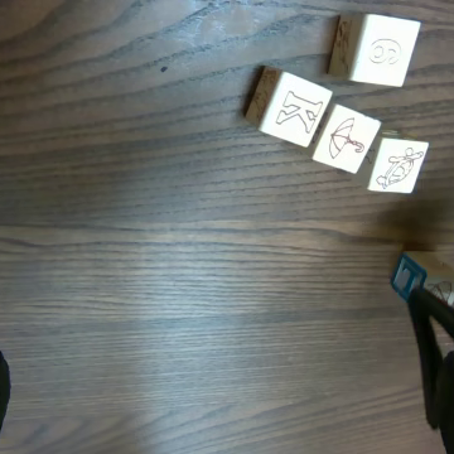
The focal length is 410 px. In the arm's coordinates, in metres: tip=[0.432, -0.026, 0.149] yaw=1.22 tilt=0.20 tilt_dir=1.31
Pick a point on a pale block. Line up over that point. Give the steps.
Pale block: at (286, 109)
Where the gripper would land: (162, 173)
Gap right in the picture ≈ 0.060 m
Gap up in the picture ≈ 0.039 m
Picture right, in the arm's axes = (cos(yaw), sin(yaw)) = (cos(1.22), sin(1.22)) = (0.344, 0.939)
Picture up, in the arm's axes = (-sin(yaw), cos(yaw)) = (-0.939, 0.344)
Move = gap right · picture right + gap up · picture up = 0.060 · (0.344, 0.939) + 0.039 · (-0.939, 0.344) = (-0.016, 0.070) m
New position = tip + move = (0.432, -0.026) + (-0.016, 0.070) = (0.416, 0.044) m
Length of the move = √((-0.016)² + 0.070²) = 0.072 m
Lined up to begin with (within 0.02 m)? 0.072 ≥ 0.02, so no
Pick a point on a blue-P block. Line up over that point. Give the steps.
Blue-P block: at (410, 273)
Where the gripper would land: (162, 173)
Gap right in the picture ≈ 0.164 m
Gap up in the picture ≈ -0.075 m
Picture right, in the arm's axes = (cos(yaw), sin(yaw)) = (cos(1.22), sin(1.22)) = (0.344, 0.939)
Picture up, in the arm's axes = (-sin(yaw), cos(yaw)) = (-0.939, 0.344)
Move = gap right · picture right + gap up · picture up = 0.164 · (0.344, 0.939) + (-0.075) · (-0.939, 0.344) = (0.127, 0.128) m
New position = tip + move = (0.432, -0.026) + (0.127, 0.128) = (0.559, 0.102) m
Length of the move = √(0.127² + 0.128²) = 0.180 m
Lined up to begin with (within 0.02 m)? 0.180 ≥ 0.02, so no
